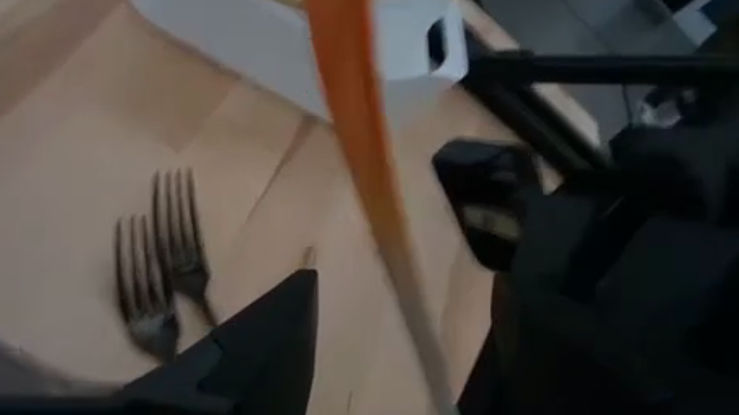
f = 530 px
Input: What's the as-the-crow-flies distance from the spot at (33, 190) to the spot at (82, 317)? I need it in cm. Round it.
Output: approx. 6cm
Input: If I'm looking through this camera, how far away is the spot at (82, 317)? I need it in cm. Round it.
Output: approx. 20cm
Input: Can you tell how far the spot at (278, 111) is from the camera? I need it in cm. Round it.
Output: approx. 32cm
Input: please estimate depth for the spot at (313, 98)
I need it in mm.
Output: approx. 320mm
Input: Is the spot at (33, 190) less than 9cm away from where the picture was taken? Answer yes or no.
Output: no
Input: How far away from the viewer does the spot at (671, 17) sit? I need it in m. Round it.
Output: approx. 3.93m
